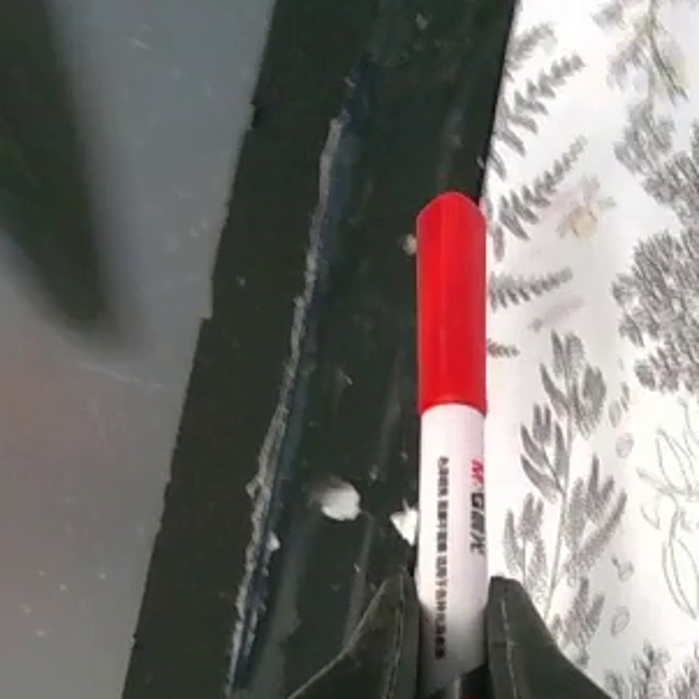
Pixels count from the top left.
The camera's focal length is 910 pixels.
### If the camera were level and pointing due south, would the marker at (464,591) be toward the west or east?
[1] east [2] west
[2] west

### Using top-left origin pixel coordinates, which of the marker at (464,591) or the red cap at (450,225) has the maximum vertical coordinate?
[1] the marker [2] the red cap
[1] the marker

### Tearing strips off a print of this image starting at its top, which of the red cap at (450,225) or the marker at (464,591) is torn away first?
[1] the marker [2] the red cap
[2] the red cap

